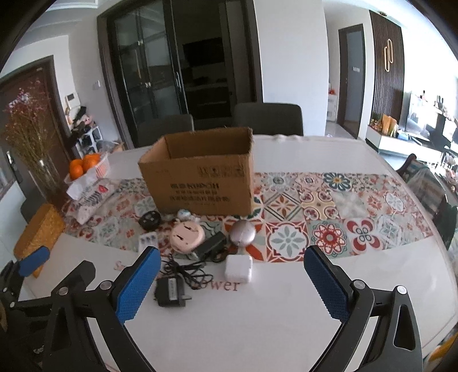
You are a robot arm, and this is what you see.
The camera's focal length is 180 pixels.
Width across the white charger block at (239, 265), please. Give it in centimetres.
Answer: 4.3 centimetres
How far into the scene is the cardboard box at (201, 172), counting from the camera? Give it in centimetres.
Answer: 31.1 centimetres
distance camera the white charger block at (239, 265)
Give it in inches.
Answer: 10.8 inches
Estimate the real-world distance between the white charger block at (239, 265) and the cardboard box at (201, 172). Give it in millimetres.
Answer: 174 millimetres
